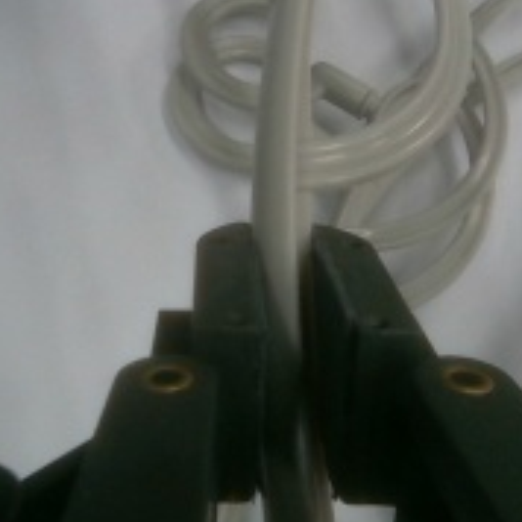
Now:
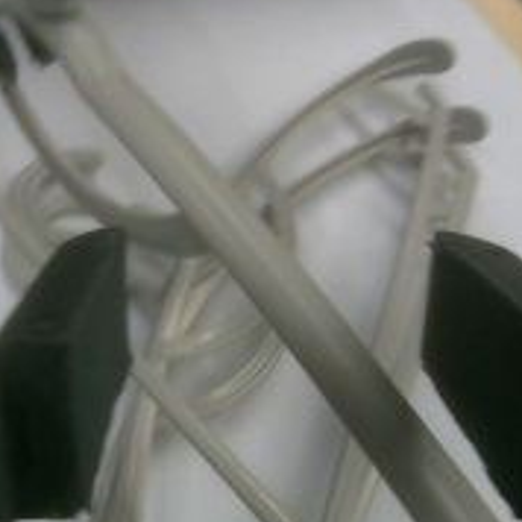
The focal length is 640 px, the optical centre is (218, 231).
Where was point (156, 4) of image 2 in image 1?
out of view
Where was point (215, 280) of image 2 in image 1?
[403, 165]
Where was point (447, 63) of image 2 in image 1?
out of view
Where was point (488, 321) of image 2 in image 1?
on the gripper
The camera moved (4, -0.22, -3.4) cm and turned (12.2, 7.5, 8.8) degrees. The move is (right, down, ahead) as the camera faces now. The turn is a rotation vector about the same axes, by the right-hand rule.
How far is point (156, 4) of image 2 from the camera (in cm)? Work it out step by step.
Match in image 1: out of view, so can't triangulate
Estimated depth ≈ 40.1 cm
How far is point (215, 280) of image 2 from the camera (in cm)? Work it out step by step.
Match in image 1: (403, 165)
Lens distortion: small
Corrected for the turn = (403, 165) rotated by (-12.2, -7.5, -8.8) degrees = (313, 281)
Shift in x = 313 − 215 = 98 px
Pixels from centre = 313 − 218 = 95 px
Depth = (focal length × move right − pixels from centre × move ahead) ÷ shift = (640 × 4 − 95 × (-3.4)) ÷ 98 = (2560 − (-323)) ÷ 98 = 2883 ÷ 98 = 29.4 cm
